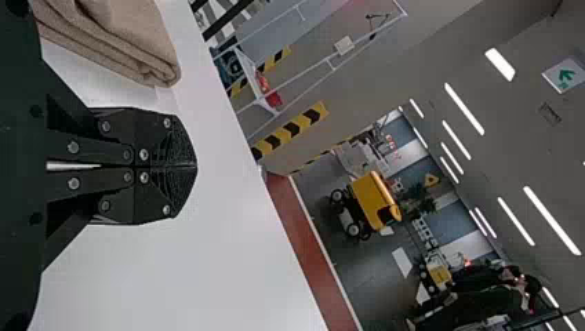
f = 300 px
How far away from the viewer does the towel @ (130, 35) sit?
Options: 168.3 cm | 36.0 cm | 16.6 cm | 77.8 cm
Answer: 36.0 cm
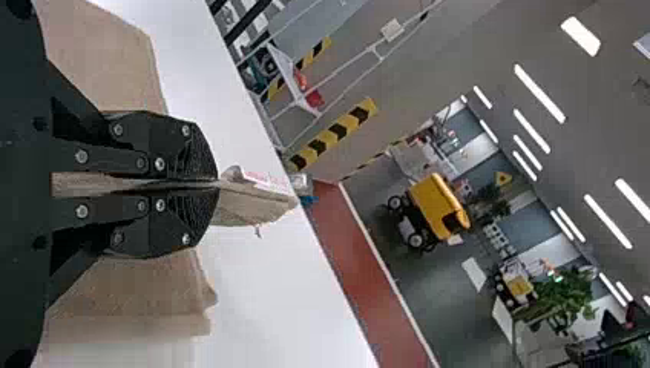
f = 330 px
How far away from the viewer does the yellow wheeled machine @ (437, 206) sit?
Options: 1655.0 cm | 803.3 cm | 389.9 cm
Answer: 389.9 cm
